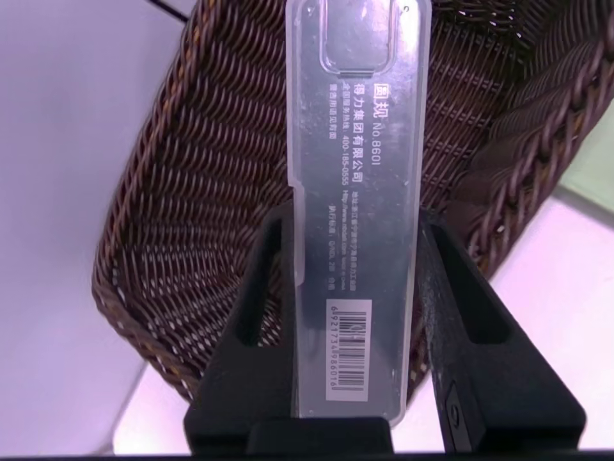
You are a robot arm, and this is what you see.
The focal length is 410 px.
With the gripper opened to 40 millimeters, will the barcode fit between the fingers?
Answer: Yep.
Tell me the distance from the viewpoint to the barcode. (Unit: millimetres)
Answer: It's roughly 152 millimeters from the lens.
